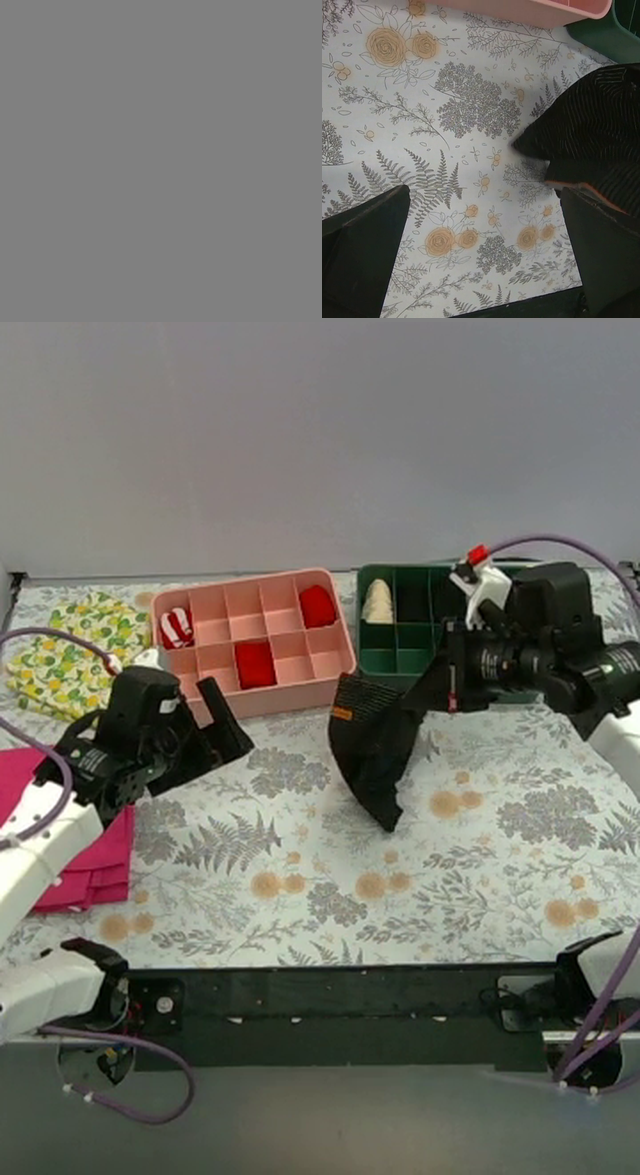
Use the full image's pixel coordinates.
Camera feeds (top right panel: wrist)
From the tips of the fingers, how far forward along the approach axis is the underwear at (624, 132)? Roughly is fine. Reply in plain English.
Counting only the direction the gripper points, the underwear at (624, 132) is ahead of the jaw tips by 10 cm.
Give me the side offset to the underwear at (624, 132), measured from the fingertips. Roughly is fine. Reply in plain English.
The arm's lateral step to align the jaws with the underwear at (624, 132) is 14 cm to the right.
